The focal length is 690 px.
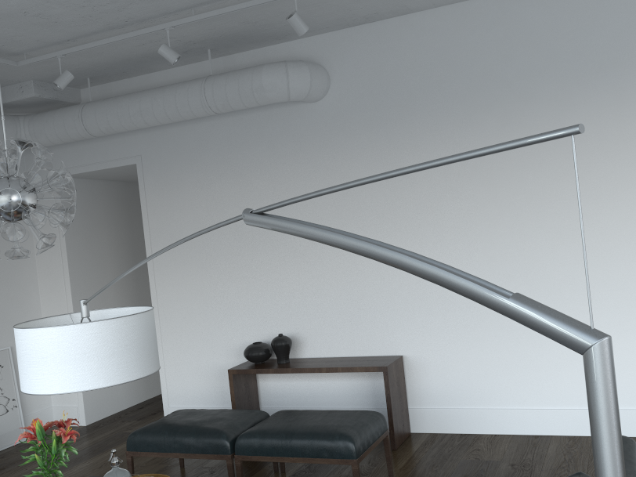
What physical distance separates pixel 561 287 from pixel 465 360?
0.90 m

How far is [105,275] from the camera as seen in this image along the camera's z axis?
7.26 meters

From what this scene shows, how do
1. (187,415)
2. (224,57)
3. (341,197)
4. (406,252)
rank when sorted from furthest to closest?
1. (224,57)
2. (341,197)
3. (187,415)
4. (406,252)

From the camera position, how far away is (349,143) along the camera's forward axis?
553 centimetres

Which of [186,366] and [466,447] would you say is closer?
[466,447]

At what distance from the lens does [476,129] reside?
5.12 meters

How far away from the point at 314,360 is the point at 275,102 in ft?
6.82

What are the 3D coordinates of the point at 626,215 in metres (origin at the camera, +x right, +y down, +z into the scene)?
(2.12, -0.16, 4.73)

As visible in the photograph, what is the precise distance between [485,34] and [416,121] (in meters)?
0.80

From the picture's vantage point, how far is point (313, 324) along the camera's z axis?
18.9 feet

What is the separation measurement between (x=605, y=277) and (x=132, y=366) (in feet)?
12.2

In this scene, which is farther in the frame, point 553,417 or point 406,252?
point 553,417

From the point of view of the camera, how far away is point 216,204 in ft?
19.9

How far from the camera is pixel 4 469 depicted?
18.7 feet

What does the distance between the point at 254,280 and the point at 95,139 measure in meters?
2.11

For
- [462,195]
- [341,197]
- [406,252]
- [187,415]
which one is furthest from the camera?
[341,197]

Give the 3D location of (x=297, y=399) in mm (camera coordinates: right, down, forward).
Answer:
(-174, 1358, 5854)

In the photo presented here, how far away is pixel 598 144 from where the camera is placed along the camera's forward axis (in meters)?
4.78

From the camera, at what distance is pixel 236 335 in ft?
19.9

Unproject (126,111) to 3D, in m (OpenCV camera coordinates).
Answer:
(-1.61, -1.07, 5.87)

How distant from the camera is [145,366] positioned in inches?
86.1

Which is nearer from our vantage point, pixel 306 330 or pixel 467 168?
pixel 467 168

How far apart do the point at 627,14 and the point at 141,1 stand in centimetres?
322
